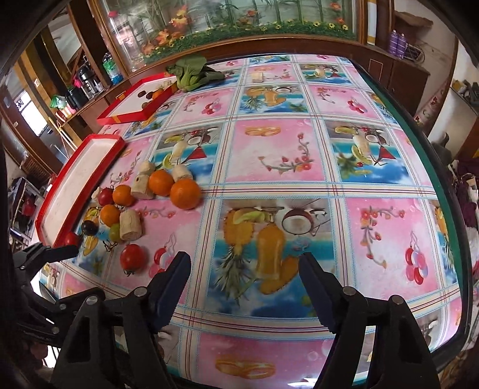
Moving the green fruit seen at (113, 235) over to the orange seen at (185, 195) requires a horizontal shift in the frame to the right.
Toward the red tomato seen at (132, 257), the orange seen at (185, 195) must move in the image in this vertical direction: down.
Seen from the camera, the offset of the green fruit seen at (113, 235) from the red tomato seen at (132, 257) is 0.045 metres to the left, 0.019 metres up and 0.022 metres forward.
